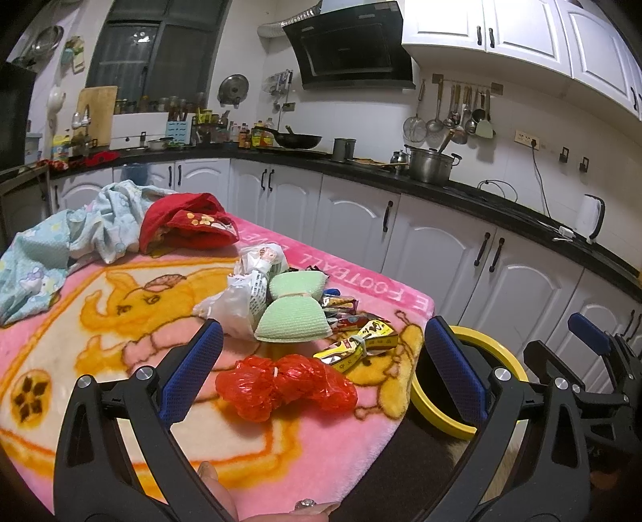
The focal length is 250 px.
Find out if the red plastic bag located at (x=285, y=386) is farther than 26 centimeters from the camera
No.
From where this photo was taken, how far away is the green sponge located at (x=294, y=310)?
28.1 centimeters.
Could you figure out which of the surface at (x=282, y=334) and the surface at (x=491, y=104) is farther away?
The surface at (x=491, y=104).
Please give distance of the surface at (x=282, y=334) from the white plastic bag located at (x=244, y=297).
5.9 centimeters.
Please report the distance between the lens and the surface at (x=362, y=396).
24.2 centimeters.
At what distance from the camera does the white plastic bag located at (x=244, y=297) appear?
26.3 centimeters.
The surface at (x=478, y=151) closer than 70 centimeters to the lens?
No.
